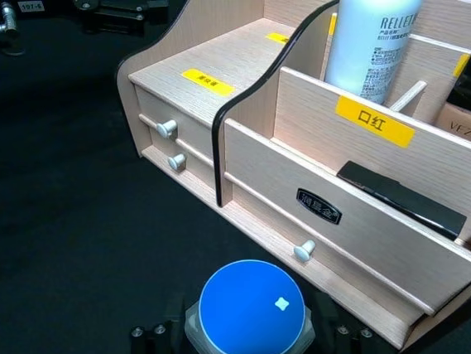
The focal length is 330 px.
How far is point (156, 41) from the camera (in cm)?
27.2
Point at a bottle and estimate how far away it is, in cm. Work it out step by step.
Position in the image: (372, 29)
Endpoints: (336, 28), (403, 52)
Apparent size = √((403 - 336)² + (52 - 28)²) = 71 px
True size ≈ 4.2 cm
Depth = focal length × true size / apparent size = 330 × 4.2 / 71 = 19.5 cm
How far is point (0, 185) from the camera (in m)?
0.30
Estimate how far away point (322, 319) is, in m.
0.15
